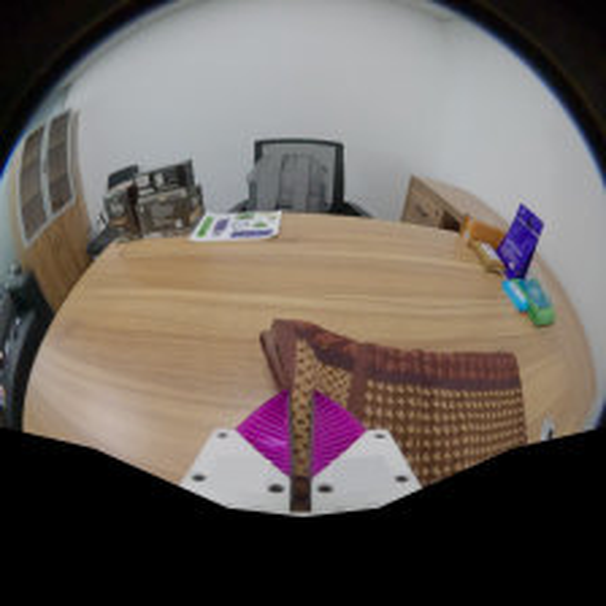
The front-to-back separation from pixel (225,288) back to pixel (309,128) is 84.7cm.
In camera coordinates, pixel (117,193) has a depth of 36.9cm.
The camera is separated from pixel (304,114) by 113.5cm.
The distance between the camera and pixel (242,401) comes out to 22.8cm.
Checking pixel (485,258) against pixel (447,188), the one with less depth is pixel (485,258).
As the crow flies, pixel (304,114) to pixel (225,288) is 139.9cm.
A string stretched from pixel (117,193) to pixel (485,258) would measure 88.7cm.
